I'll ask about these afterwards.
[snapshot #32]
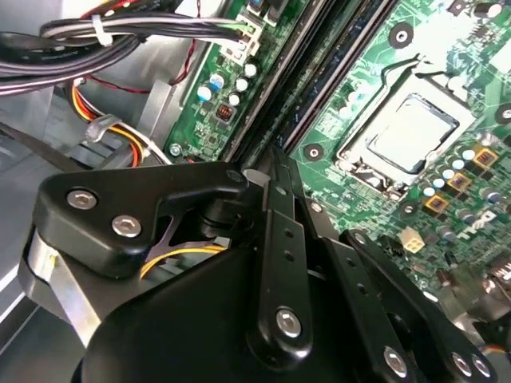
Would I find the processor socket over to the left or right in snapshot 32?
right
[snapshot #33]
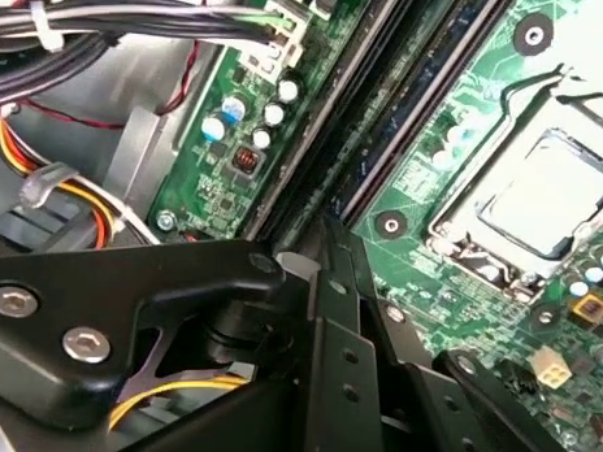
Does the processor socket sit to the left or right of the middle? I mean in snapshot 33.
right
